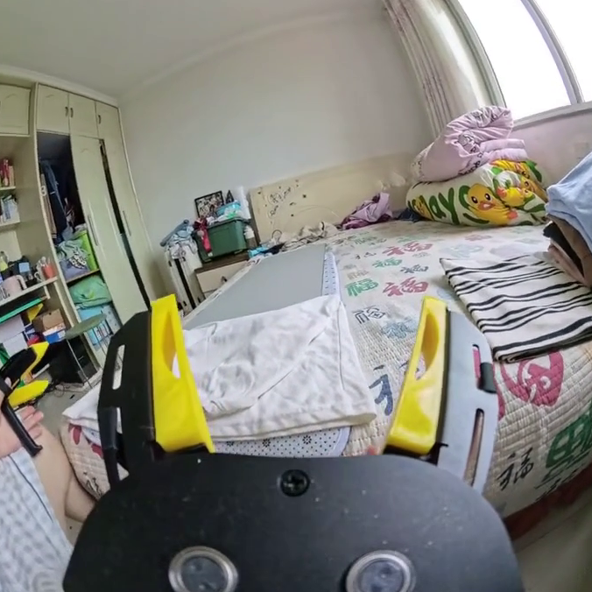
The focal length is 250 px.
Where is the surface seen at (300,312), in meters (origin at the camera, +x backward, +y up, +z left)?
(-0.552, -0.036, -0.010)

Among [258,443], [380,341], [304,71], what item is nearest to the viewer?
[258,443]

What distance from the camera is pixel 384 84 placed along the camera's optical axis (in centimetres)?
200.3

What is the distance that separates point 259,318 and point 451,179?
1417mm

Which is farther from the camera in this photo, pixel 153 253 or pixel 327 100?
pixel 153 253

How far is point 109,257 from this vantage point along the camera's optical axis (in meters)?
2.185

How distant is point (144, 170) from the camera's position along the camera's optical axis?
255.1 centimetres

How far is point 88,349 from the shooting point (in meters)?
1.763

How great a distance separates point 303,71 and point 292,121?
650 mm

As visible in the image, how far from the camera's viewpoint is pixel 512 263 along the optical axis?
516 mm

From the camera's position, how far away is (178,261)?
2312 mm

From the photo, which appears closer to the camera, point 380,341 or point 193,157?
point 380,341

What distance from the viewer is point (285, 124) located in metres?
2.307

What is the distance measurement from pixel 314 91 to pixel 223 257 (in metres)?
2.067

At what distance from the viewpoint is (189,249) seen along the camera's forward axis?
7.623 feet

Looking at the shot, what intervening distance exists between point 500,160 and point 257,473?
62.50 inches

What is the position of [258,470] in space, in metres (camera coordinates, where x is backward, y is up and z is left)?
(-0.047, -0.039, 0.008)

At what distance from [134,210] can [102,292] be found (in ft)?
3.703

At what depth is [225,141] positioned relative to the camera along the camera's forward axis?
7.893 feet

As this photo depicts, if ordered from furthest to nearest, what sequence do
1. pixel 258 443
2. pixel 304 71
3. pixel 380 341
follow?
pixel 304 71 > pixel 380 341 > pixel 258 443

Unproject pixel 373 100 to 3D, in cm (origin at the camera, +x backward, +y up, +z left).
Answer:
(-209.9, 210.3, -82.9)

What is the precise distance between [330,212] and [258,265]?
121.0 centimetres
